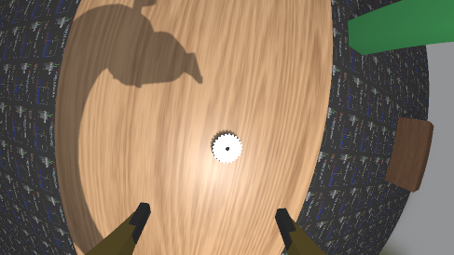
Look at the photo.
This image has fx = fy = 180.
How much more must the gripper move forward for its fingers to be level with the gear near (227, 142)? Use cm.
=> around 20.9 cm
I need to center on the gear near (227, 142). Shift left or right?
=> right
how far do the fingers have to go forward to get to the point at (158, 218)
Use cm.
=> around 17.6 cm
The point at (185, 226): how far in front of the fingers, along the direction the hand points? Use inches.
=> around 7.2 in
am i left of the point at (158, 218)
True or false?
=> false
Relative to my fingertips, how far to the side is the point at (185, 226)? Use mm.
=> 66 mm to the left
